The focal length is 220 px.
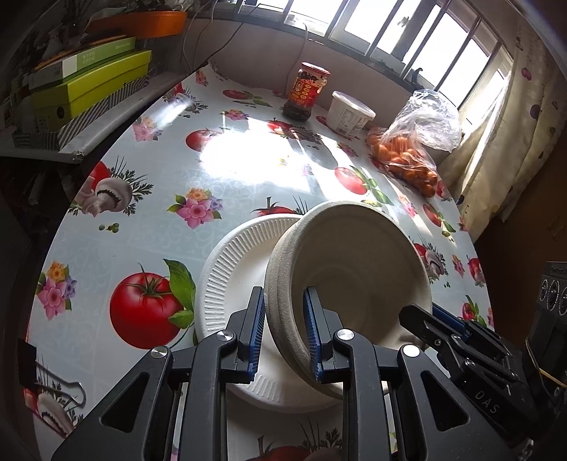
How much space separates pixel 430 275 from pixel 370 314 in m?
0.214

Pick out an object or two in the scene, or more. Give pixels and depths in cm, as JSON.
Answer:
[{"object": "paper bowl", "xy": [358, 280], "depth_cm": 17.4}, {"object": "floral table", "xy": [149, 227], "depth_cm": 19.0}, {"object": "ribbed paper plate", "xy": [227, 280], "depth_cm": 16.4}]

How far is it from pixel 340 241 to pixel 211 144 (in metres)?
0.245

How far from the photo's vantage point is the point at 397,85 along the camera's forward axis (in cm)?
51.4

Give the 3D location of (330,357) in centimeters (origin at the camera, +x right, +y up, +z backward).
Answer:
(1.8, -4.5, -7.1)

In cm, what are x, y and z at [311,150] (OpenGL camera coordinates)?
(5.4, 16.0, -37.5)

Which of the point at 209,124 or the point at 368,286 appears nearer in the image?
the point at 368,286

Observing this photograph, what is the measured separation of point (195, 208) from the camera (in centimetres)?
22.2

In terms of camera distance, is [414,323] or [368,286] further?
[368,286]

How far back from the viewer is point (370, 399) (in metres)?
0.046

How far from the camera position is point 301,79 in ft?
1.212

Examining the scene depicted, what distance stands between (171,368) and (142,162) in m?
0.266

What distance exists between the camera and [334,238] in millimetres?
159

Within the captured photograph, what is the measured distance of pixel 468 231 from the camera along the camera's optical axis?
53.7 centimetres

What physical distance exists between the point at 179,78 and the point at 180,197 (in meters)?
0.528

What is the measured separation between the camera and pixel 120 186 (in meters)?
0.201

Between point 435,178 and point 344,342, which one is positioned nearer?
point 344,342

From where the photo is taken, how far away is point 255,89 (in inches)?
20.20
